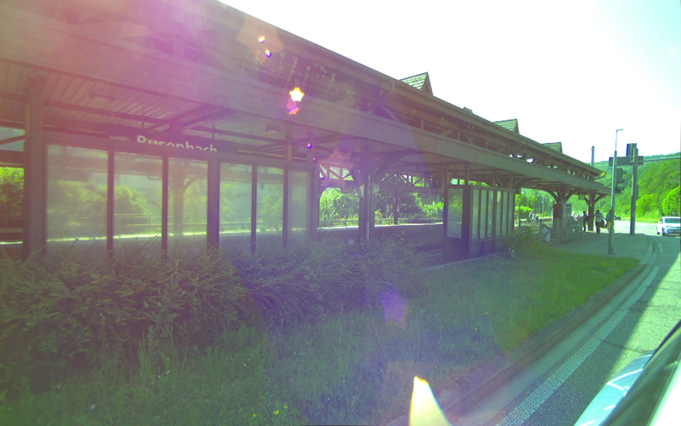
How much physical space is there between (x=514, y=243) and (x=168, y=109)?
9.92m

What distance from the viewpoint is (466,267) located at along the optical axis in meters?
8.55

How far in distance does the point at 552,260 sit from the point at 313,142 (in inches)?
284

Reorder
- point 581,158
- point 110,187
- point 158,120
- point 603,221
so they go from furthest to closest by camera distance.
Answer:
point 603,221 → point 581,158 → point 158,120 → point 110,187

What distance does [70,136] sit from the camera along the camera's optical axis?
3.76 metres

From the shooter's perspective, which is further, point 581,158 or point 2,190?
point 581,158

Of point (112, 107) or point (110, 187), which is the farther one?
point (112, 107)

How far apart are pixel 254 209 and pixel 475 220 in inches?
305

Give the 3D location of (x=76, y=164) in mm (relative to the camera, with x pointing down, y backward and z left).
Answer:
(-462, -3843, 2837)

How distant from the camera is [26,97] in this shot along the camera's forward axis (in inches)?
186

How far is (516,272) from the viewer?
7603 mm

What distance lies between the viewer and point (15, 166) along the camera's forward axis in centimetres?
1595

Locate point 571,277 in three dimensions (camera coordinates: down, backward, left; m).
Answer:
(1.37, -7.37, -4.94)

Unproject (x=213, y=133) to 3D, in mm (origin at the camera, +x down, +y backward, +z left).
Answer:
(-1313, -6348, 2208)

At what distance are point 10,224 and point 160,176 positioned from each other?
17.1 metres

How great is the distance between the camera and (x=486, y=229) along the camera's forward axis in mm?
11426

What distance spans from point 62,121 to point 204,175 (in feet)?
10.3

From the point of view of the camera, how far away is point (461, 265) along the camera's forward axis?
29.1 feet

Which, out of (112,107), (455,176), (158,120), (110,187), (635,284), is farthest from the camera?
(455,176)

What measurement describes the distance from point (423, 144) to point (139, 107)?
540 cm

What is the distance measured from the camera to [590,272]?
785 cm

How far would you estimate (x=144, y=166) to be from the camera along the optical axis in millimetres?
4284

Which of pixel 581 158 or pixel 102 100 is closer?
pixel 102 100
